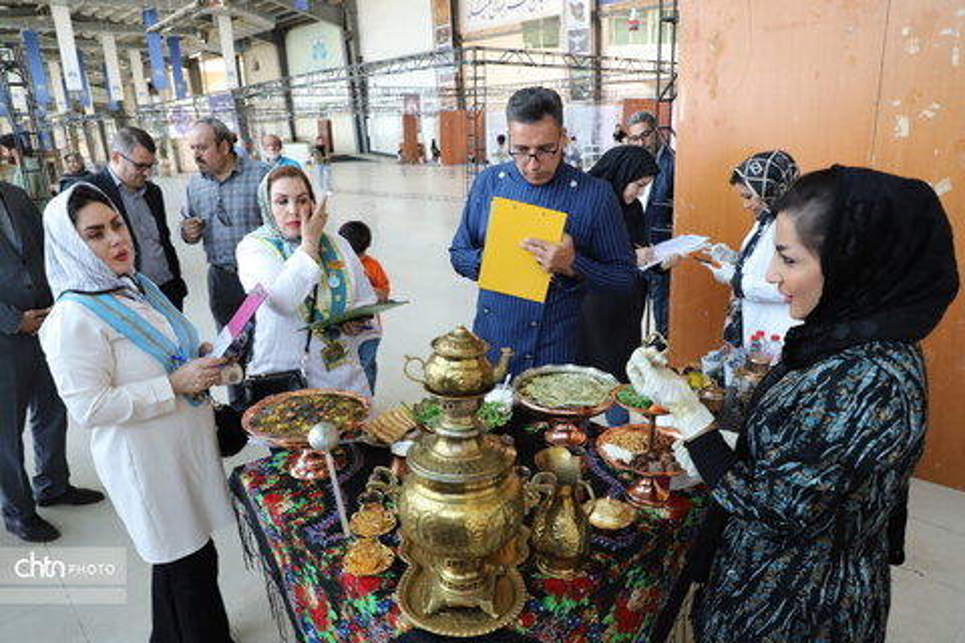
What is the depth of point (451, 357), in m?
0.803
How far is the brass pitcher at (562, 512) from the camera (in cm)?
103.4
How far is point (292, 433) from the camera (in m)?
1.399
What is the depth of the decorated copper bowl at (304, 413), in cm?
152.0
